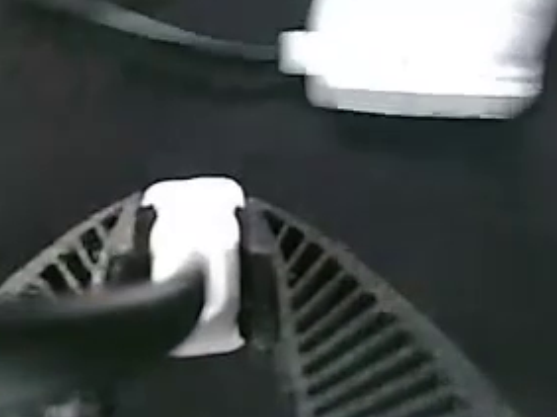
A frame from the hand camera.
The range from the camera to the spot at pixel (79,2) is 247 mm.
Relative to the camera, the spot at pixel (238,366) is deeper than the small white plug @ (196,224) by 94 mm.
Between the spot at pixel (267,222) and the spot at pixel (297,378), the one that comes first in depth is the spot at pixel (297,378).
Measured in 3D, the distance from the spot at pixel (251,293) to the small white plug @ (196,224) is 12 mm.
Seen from the camera, the spot at pixel (249,168) lies at a depth of 234 mm.
Measured in 3D, the distance from the spot at pixel (249,168) to the spot at pixel (344,360) is 135 mm.
When the spot at pixel (344,360) and the spot at pixel (251,293) are compared by camera distance, the farther is the spot at pixel (251,293).
distance from the spot at pixel (267,222) to the spot at pixel (238,366) is roughly 97 mm
